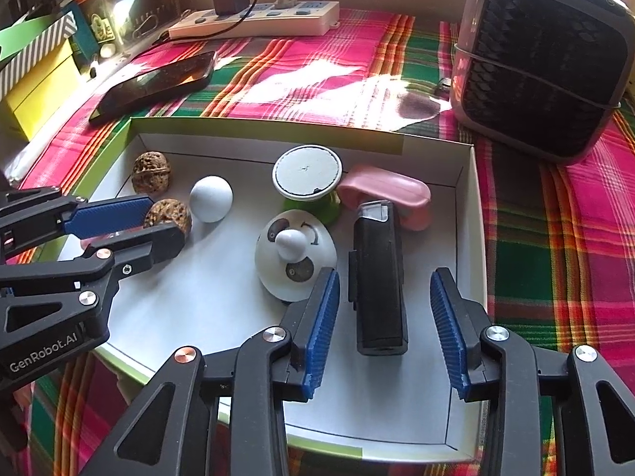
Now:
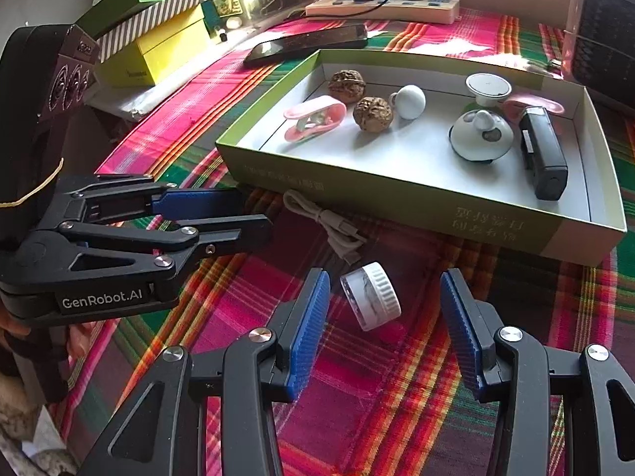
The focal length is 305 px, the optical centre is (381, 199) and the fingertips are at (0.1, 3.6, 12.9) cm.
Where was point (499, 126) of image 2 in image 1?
[311, 253]
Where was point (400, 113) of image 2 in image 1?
[200, 217]
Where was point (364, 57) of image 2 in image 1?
[180, 125]
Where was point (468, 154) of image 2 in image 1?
[274, 290]
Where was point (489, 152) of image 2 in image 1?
[297, 293]
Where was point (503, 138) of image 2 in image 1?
[317, 273]
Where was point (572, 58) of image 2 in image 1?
[463, 87]
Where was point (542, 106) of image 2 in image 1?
[389, 198]
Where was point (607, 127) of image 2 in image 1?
[510, 187]
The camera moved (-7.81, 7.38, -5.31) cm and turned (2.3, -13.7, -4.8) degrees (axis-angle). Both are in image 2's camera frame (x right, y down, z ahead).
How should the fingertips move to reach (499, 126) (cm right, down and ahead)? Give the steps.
Match in image 1: (311, 253)
Lens distortion: small
With the camera's turn undone = (311, 253) rotated by (-2.3, 13.7, 4.8) degrees = (380, 261)
Parallax in y = 261 - 126 = 135 px
Pixels from centre = 261 - 199 = 62 px
Depth = (focal length * move down - pixels from centre * move ahead) / parallax = (305 * 7.38 - 62 * (-5.31)) / 135 = (2250.9 - (-329.22)) / 135 = 2580.12 / 135 = 19.1 cm
Right of the camera ~ 7.9 cm
Down from the camera ~ -5.0 cm
Offset = (right, down, depth) - fingertips = (7.9, -5.0, 19.1) - (0.1, 3.6, 12.9) = (7.8, -8.6, 6.2) cm
Between the fingers? no
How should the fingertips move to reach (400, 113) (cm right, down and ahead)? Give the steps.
Match in image 1: (200, 217)
Lens distortion: too large to triangulate
Depth ~ 22.0 cm
Right of the camera ~ 1.4 cm
Down from the camera ~ -6.4 cm
Offset = (right, down, depth) - fingertips = (1.4, -6.4, 22.0) - (0.1, 3.6, 12.9) = (1.3, -10.0, 9.1) cm
Between the fingers? no
